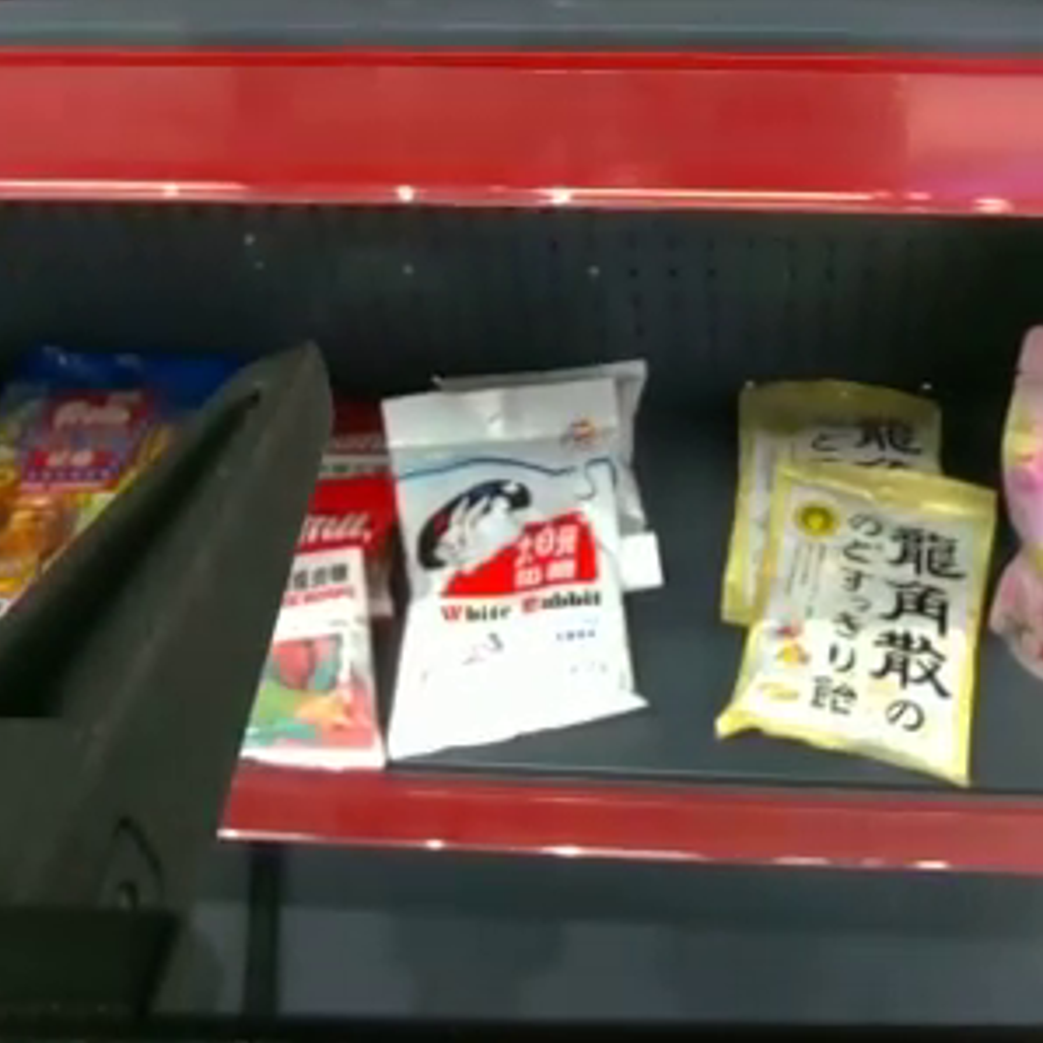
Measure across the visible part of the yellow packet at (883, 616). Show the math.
Actual size ≈ 11.8 cm
Opposite edges: (765, 593), (974, 635)
Size in the image = √((974 − 765)² + (635 − 593)²) = 213 px
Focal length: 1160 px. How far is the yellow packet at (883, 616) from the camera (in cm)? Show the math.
Depth = focal length × actual size / size in the image = 1160 × 11.8 / 213 = 64.3 cm
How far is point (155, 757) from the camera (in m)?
0.085
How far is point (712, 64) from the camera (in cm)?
30.8
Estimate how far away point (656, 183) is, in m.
0.317
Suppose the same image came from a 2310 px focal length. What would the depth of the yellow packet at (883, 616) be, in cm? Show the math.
Depth = focal length × actual size / size in the image = 2310 × 11.8 / 213 = 128.0 cm
